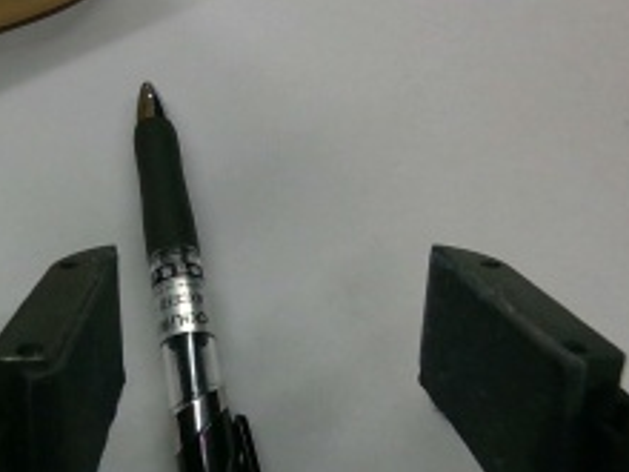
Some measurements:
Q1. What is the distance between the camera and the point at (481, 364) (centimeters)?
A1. 8.8

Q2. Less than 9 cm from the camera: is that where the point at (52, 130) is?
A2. No.

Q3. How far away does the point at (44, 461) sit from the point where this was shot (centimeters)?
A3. 6.3

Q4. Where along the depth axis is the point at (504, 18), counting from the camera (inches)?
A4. 7.7

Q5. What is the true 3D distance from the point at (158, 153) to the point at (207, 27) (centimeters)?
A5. 5.5

